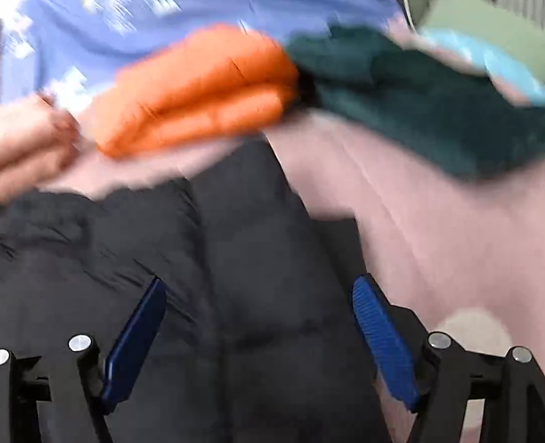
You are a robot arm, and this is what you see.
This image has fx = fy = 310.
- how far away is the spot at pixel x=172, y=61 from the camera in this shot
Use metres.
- 0.297 metres
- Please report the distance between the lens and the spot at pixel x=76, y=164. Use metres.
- 0.325 metres
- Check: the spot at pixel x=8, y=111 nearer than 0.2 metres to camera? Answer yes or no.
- No
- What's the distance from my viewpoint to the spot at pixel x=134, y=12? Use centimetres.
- 73.1 centimetres
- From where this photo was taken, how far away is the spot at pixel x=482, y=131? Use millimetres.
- 201 millimetres
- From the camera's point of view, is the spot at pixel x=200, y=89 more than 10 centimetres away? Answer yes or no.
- Yes
